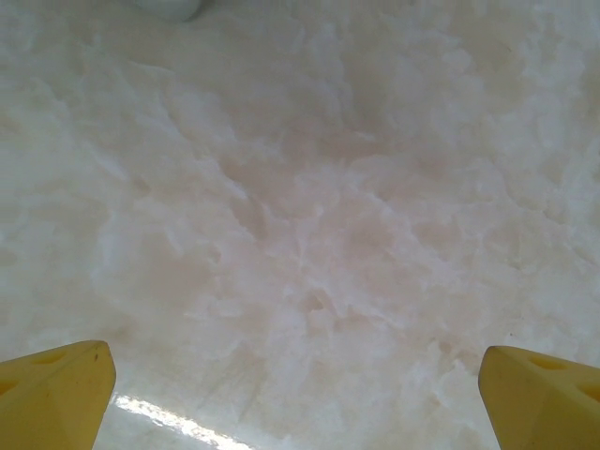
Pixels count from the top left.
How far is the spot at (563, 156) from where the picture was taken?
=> Roughly 26.1 cm
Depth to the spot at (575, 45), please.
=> Roughly 26.1 cm
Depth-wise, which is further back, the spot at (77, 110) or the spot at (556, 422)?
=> The spot at (77, 110)
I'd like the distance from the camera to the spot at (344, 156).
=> Roughly 22.8 cm
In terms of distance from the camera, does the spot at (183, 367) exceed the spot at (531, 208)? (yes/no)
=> No
